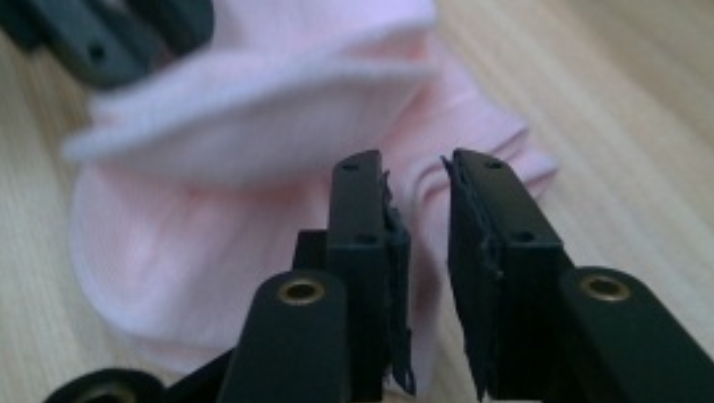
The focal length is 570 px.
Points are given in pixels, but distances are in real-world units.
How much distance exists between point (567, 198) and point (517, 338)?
0.075 meters

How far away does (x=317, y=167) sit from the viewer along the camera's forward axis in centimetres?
10.7

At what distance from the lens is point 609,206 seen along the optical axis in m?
0.134

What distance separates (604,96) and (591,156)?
19 millimetres

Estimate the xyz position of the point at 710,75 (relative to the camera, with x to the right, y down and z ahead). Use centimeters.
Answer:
(9.5, -3.4, 15.0)

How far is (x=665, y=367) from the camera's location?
53mm

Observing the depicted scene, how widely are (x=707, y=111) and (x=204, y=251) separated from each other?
0.425 feet

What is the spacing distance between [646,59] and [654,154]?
0.098ft

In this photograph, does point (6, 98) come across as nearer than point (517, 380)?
No

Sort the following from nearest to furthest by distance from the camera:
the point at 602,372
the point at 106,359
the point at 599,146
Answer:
the point at 602,372
the point at 106,359
the point at 599,146

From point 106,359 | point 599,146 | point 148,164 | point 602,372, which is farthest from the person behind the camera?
point 599,146

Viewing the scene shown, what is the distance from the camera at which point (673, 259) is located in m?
0.129

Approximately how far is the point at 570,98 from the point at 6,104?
143 mm

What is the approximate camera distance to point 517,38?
0.504 feet

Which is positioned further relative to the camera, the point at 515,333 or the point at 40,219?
the point at 40,219

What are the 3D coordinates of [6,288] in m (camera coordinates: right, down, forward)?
(-0.075, 0.018, 0.124)

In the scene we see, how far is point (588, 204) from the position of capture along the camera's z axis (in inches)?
5.28

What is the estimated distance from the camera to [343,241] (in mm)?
70

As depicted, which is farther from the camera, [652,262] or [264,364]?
[652,262]

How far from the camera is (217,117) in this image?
3.75 inches

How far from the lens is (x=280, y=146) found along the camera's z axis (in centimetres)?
10.1

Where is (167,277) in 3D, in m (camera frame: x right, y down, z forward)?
(-0.032, 0.013, 0.098)

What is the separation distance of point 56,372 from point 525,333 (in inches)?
3.78
